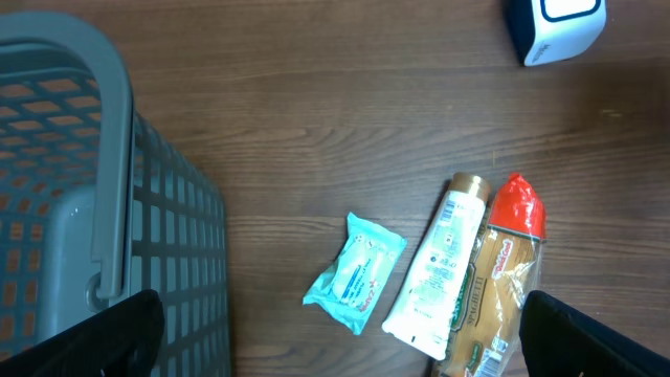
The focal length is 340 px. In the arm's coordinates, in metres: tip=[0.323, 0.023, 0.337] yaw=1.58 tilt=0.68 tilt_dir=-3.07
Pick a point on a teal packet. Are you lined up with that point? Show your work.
Teal packet: pixel (345, 289)
Spot straight below the gripper: (347, 277)
Error right in the image ≈ -0.001 m
Error up in the image ≈ -0.013 m
Image right, in the arm's axes = (cos(yaw), sin(yaw)) = (cos(1.58), sin(1.58)) = (-0.009, 1.000)
Image up, in the arm's axes = (-sin(yaw), cos(yaw)) = (-1.000, -0.009)
Move = error right × image right + error up × image up = -0.001 × (-0.009, 1.000) + (-0.013) × (-1.000, -0.009) = (0.013, -0.001) m
New position = tip + move = (0.323, 0.023) + (0.013, -0.001) = (0.336, 0.022) m
Length of the move = √(0.013² + (-0.001)²) = 0.013 m
Lined up (within 0.02 m)? 0.013 < 0.02, so yes
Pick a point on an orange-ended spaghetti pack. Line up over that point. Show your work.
Orange-ended spaghetti pack: pixel (504, 267)
Spot straight below the gripper: (347, 277)
Error right in the image ≈ 0.174 m
Error up in the image ≈ 0.013 m
Image right, in the arm's axes = (cos(yaw), sin(yaw)) = (cos(1.58), sin(1.58)) = (-0.009, 1.000)
Image up, in the arm's axes = (-sin(yaw), cos(yaw)) = (-1.000, -0.009)
Move = error right × image right + error up × image up = 0.174 × (-0.009, 1.000) + 0.013 × (-1.000, -0.009) = (-0.015, 0.174) m
New position = tip + move = (0.323, 0.023) + (-0.015, 0.174) = (0.308, 0.197) m
Length of the move = √((-0.015)² + 0.174²) = 0.175 m
Lined up to begin with (within 0.02 m)? 0.175 ≥ 0.02, so no
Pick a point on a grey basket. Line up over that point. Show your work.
Grey basket: pixel (112, 231)
Spot straight below the gripper: (347, 277)
Error right in the image ≈ -0.115 m
Error up in the image ≈ 0.027 m
Image right, in the arm's axes = (cos(yaw), sin(yaw)) = (cos(1.58), sin(1.58)) = (-0.009, 1.000)
Image up, in the arm's axes = (-sin(yaw), cos(yaw)) = (-1.000, -0.009)
Move = error right × image right + error up × image up = -0.115 × (-0.009, 1.000) + 0.027 × (-1.000, -0.009) = (-0.026, -0.115) m
New position = tip + move = (0.323, 0.023) + (-0.026, -0.115) = (0.297, -0.092) m
Length of the move = √((-0.026)² + (-0.115)²) = 0.118 m
Lined up to begin with (within 0.02 m)? 0.118 ≥ 0.02, so no
